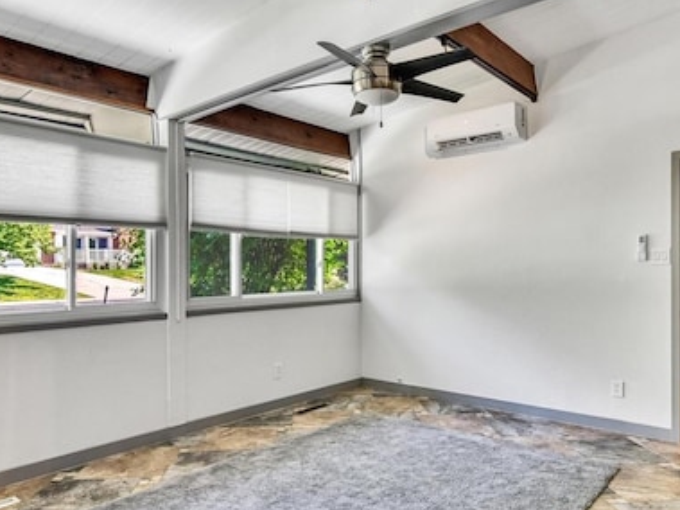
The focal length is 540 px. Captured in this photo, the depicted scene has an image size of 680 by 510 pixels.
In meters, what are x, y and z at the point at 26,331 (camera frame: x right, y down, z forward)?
(-1.83, 0.45, 3.32)

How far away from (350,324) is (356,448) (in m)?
1.85

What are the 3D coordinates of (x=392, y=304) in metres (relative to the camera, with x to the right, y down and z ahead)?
(0.52, 0.48, 5.25)

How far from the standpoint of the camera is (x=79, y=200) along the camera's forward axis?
3529 millimetres

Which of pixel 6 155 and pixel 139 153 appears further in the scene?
pixel 139 153

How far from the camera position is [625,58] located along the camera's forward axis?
378 centimetres

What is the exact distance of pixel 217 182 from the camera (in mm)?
4342

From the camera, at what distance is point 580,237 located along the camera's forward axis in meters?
4.03

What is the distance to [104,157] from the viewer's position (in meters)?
3.66

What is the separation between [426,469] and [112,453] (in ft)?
6.75

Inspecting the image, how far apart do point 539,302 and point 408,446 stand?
159cm

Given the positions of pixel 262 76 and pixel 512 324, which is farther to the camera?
pixel 512 324

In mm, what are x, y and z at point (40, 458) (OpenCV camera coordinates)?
(-1767, 1209, 3357)

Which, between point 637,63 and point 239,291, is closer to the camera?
point 637,63

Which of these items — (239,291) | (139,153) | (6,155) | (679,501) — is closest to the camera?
(679,501)

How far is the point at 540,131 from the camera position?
13.8 ft

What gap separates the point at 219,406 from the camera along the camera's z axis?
4282mm

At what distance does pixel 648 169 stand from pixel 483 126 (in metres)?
1.27

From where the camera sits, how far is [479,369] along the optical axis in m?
4.61

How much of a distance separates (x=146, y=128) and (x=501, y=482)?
11.0ft

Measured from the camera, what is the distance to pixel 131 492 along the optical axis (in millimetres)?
3071

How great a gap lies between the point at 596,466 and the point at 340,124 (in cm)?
361

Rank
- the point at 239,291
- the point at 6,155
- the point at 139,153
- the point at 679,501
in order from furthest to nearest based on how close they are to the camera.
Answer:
the point at 239,291 > the point at 139,153 > the point at 6,155 > the point at 679,501
